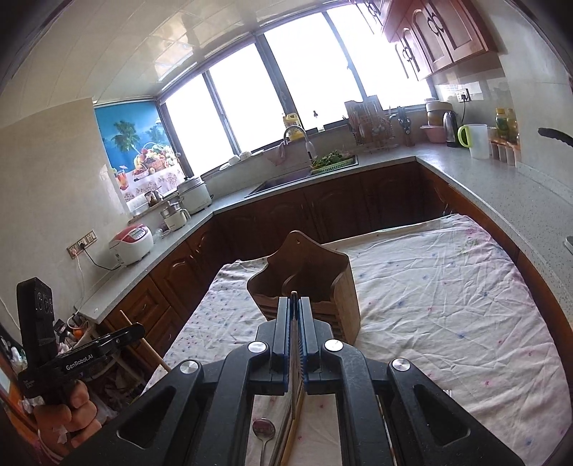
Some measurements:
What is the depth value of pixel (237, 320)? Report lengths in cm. Looks like 48 centimetres.
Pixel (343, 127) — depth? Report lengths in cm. About 152 centimetres from the camera.
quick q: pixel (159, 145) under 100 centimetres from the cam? No
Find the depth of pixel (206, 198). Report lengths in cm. Maybe 188 centimetres.
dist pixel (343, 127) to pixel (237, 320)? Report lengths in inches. Roughly 63 inches in a straight line.
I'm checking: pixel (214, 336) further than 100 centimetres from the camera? No
